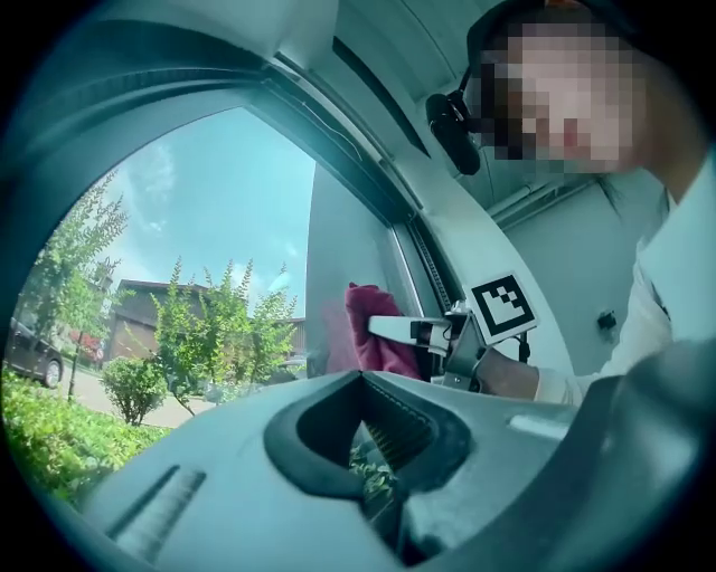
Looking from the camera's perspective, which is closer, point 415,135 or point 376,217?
point 376,217

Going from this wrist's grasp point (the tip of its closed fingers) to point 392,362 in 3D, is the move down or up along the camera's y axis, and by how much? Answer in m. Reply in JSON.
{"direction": "down", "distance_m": 0.039}

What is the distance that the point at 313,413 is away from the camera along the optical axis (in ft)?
0.205

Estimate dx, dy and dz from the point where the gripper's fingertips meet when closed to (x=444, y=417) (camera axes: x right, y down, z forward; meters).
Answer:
(0.025, -0.002, -0.058)

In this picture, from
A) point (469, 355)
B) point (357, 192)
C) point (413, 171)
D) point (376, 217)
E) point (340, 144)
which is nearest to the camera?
point (469, 355)

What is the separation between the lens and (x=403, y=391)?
0.075m

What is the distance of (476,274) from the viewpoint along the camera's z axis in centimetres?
48.9

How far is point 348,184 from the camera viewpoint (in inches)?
21.10

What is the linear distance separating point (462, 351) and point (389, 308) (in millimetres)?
108

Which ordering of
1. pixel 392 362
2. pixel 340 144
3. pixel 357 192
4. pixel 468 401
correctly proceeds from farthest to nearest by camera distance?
pixel 357 192 → pixel 340 144 → pixel 392 362 → pixel 468 401

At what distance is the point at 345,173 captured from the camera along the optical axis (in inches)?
19.05

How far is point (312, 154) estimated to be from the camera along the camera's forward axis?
1.406ft

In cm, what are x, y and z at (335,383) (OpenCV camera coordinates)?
(-1.3, 5.4, 8.4)

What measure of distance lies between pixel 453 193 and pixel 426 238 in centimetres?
26.2

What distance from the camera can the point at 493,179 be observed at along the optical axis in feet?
4.808

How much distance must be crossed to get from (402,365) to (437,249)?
1.664ft

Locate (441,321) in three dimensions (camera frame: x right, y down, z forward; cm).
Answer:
(8.5, 3.7, 16.3)

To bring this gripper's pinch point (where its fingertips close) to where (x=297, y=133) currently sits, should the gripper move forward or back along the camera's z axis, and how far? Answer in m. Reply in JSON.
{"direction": "forward", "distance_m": 0.244}

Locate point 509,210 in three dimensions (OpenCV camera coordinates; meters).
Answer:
(1.690, -0.850, 1.431)

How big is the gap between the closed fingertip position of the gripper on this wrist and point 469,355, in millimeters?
99

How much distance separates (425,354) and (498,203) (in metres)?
2.190

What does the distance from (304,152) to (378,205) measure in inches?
12.55

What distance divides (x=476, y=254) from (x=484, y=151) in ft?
5.565

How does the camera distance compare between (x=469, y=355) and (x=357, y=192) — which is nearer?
(x=469, y=355)

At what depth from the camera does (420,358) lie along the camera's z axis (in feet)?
0.626

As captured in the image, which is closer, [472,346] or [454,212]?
[472,346]

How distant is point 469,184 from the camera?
60.82 inches
